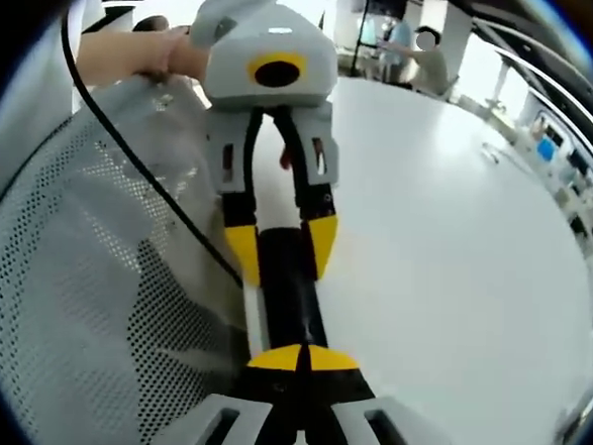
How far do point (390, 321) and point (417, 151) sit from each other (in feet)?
0.942

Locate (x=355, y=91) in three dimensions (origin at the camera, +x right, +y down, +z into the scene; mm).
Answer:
(156, -364, 490)

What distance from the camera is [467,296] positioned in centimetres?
15.0

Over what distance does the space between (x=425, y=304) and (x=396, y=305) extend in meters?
0.030

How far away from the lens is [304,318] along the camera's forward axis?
0.124 meters

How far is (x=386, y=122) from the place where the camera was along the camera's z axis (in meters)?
0.365

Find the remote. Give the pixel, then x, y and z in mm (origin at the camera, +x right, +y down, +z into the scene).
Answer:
(285, 301), at (-7, 51, 131)

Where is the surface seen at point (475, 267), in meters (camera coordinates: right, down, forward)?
(0.196, 0.045, 0.170)

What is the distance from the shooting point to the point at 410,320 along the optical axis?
0.139 m

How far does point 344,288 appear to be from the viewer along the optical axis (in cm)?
15.6

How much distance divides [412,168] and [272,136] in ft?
0.675

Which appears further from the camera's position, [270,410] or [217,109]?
[217,109]

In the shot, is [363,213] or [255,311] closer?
[255,311]

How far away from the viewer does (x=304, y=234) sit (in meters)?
0.153

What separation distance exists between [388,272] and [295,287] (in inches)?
3.29

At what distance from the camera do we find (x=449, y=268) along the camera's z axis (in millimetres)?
169

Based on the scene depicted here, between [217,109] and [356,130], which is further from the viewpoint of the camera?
[356,130]

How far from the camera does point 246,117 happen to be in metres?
0.125
